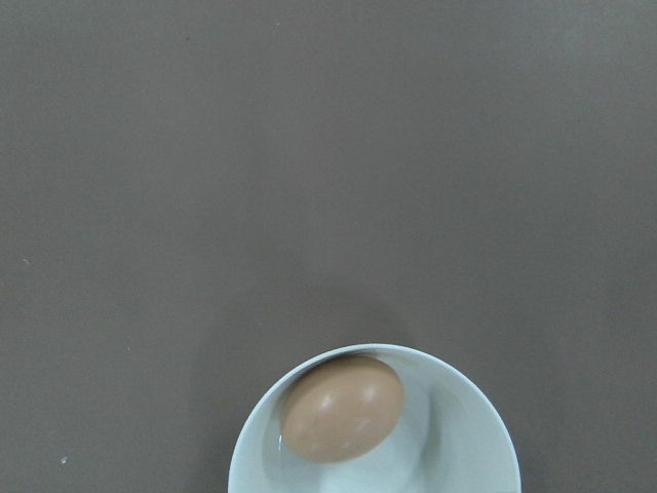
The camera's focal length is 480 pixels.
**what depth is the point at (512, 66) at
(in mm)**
about 254 mm

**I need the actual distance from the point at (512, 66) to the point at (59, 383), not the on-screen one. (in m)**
about 0.290 m

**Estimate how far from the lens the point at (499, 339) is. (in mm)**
about 248 mm

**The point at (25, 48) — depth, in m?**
about 0.251 m

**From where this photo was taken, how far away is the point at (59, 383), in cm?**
about 24.4 cm

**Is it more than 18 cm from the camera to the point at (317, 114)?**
yes

